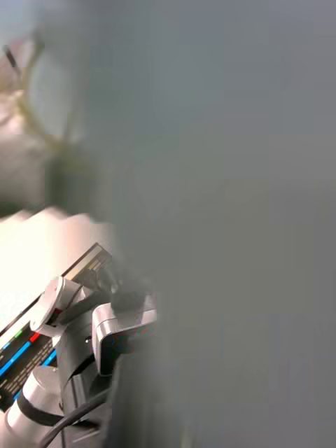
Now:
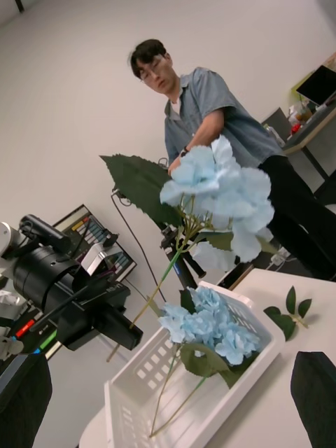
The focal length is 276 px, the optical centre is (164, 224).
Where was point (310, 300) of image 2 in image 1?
out of view
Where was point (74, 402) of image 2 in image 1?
out of view
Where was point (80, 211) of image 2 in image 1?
[94, 249]
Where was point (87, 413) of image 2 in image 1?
out of view
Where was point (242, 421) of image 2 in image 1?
out of view
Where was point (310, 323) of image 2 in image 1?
out of view
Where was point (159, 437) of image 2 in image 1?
out of view
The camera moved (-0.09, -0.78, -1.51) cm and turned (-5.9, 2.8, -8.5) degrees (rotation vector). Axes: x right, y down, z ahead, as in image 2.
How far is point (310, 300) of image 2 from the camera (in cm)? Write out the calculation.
Same point in image 1: out of view, so can't triangulate
Depth ≈ 53.6 cm
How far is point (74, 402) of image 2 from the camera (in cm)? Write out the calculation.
Same point in image 1: out of view, so can't triangulate
Depth ≈ 211.6 cm
